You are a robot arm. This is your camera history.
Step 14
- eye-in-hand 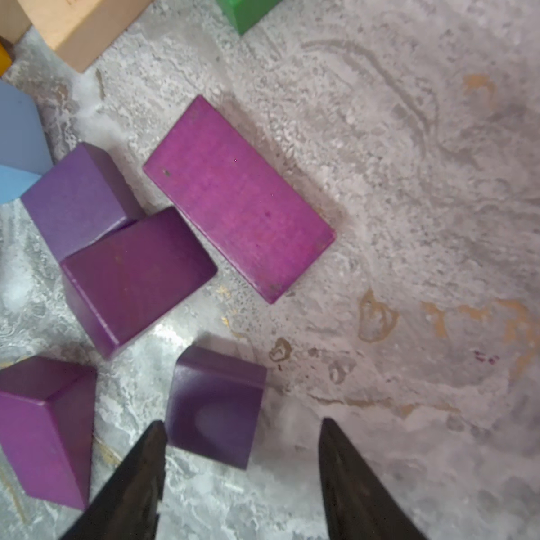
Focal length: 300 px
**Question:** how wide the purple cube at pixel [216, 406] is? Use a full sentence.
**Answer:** Side to side, the width of the purple cube at pixel [216, 406] is about 3.1 centimeters.

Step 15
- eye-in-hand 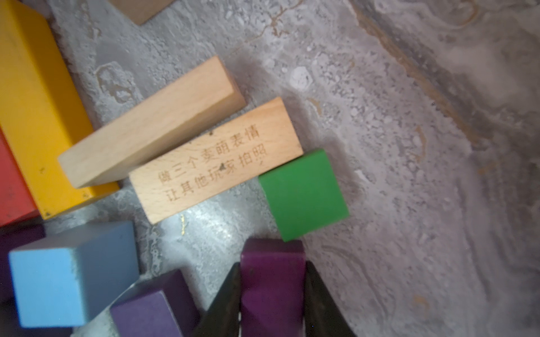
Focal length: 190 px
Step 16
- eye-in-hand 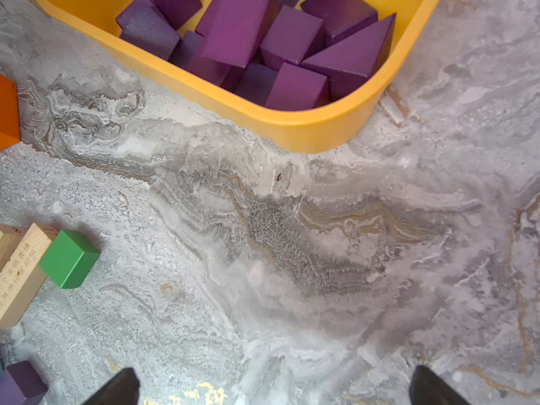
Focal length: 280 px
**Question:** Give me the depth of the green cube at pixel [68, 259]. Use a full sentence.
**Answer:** From the viewpoint of this photo, the green cube at pixel [68, 259] is 19.9 centimeters away.

